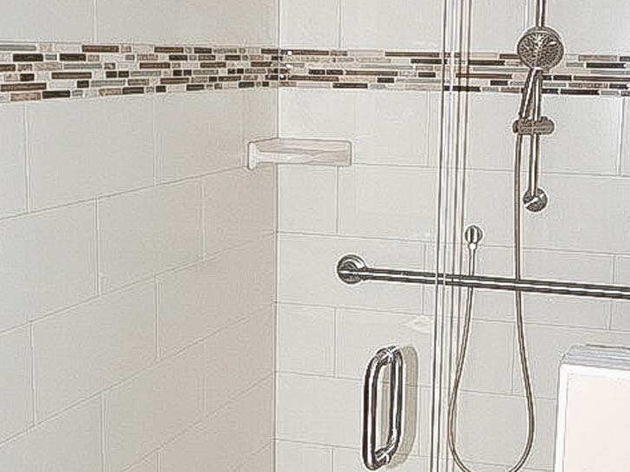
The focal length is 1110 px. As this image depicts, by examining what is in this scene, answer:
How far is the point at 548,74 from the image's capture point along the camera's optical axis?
2.23 m

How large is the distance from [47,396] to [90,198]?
33 centimetres

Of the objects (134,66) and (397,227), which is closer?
(134,66)

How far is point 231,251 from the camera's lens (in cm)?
235

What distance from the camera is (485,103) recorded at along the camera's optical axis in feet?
7.52

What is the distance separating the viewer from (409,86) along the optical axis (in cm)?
238

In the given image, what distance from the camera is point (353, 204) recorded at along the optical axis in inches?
96.8

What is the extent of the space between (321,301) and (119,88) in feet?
2.62

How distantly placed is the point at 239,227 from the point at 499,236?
21.7 inches

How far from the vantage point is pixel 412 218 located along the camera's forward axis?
7.88ft

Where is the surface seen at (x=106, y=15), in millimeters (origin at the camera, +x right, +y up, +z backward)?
(-344, 365, -1854)

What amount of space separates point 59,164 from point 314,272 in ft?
2.81

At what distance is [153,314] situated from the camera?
2078 mm

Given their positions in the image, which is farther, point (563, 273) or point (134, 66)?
point (563, 273)

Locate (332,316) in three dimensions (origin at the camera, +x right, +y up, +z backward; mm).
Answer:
(39, -181, -2499)

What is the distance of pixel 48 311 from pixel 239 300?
2.23 feet

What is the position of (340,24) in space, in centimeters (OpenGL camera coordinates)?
(5, 46, -242)

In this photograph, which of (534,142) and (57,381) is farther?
(534,142)

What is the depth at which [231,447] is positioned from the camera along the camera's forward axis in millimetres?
2419

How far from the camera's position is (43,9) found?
1.70 meters

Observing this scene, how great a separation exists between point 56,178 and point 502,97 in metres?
0.96
